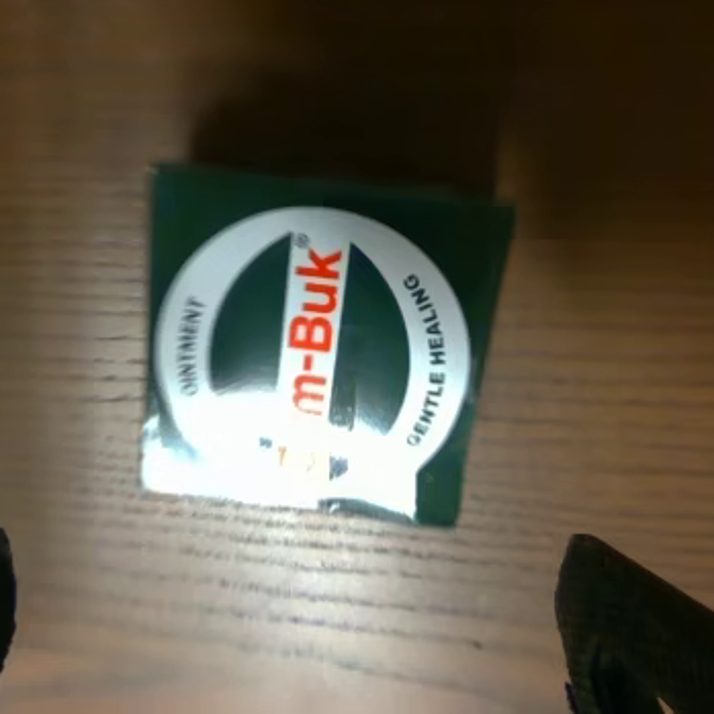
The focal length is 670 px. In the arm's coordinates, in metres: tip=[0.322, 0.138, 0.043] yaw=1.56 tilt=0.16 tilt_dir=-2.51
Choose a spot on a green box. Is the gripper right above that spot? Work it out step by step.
Green box: at (324, 281)
Where the gripper would land: (301, 474)
Offset right in the picture ≈ 0.004 m
Offset up in the picture ≈ 0.037 m
Picture right, in the arm's axes = (cos(yaw), sin(yaw)) = (cos(1.56), sin(1.56)) = (0.011, 1.000)
Picture up, in the arm's axes = (-sin(yaw), cos(yaw)) = (-1.000, 0.011)
Move = offset right × picture right + offset up × picture up = 0.004 × (0.011, 1.000) + 0.037 × (-1.000, 0.011) = (-0.037, 0.004) m
Goal = tip + move = (0.322, 0.138) + (-0.037, 0.004) = (0.285, 0.142) m
Distance to move = √((-0.037)² + 0.004²) = 0.037 m
Lined up (within 0.02 m)? 0.037 ≥ 0.02, so no
